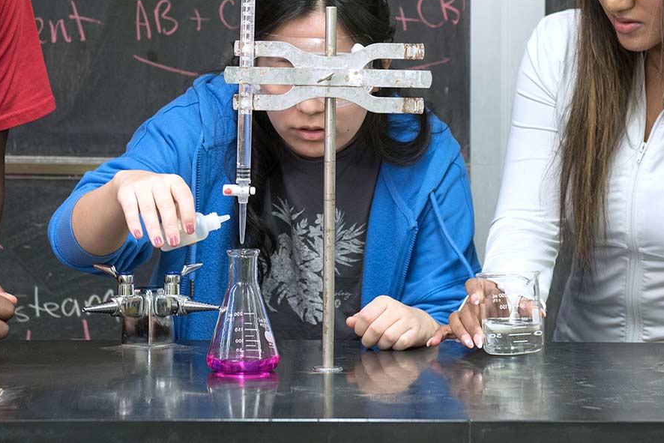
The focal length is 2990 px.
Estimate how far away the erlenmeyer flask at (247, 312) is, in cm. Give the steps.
Endpoints: (243, 248), (242, 376)
Actual size ≈ 12.0 cm
Size in pixels = √((243 - 242)² + (376 - 248)²) = 128 px
Distance from the camera = focal length × actual size / size in pixels = 2990 × 12.0 / 128 = 280.3 cm
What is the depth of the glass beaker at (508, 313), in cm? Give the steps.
Endpoints: (512, 273), (512, 356)
Actual size ≈ 8.1 cm
Size in pixels = 356 - 273 = 83 px
Distance from the camera = focal length × actual size / size in pixels = 2990 × 8.1 / 83 = 291.8 cm
